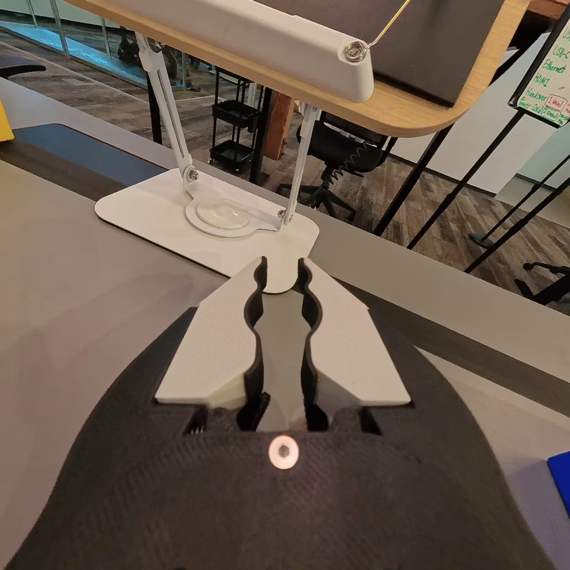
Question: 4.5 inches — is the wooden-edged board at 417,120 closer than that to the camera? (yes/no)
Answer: no

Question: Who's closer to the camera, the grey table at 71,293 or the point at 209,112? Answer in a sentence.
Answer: Comparing the grey table at 71,293 with the point at 209,112, the nearer to the camera is the grey table at 71,293.

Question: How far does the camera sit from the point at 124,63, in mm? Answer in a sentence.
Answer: Relative to the camera, the point at 124,63 sits at a depth of 3235 millimeters.

